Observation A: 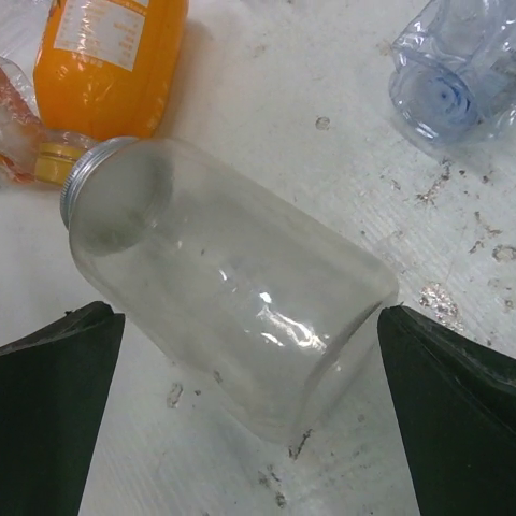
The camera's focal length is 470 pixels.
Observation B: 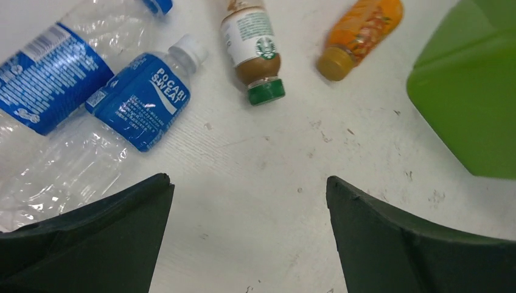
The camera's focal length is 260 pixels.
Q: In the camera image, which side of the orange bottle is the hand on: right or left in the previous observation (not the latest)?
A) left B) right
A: B
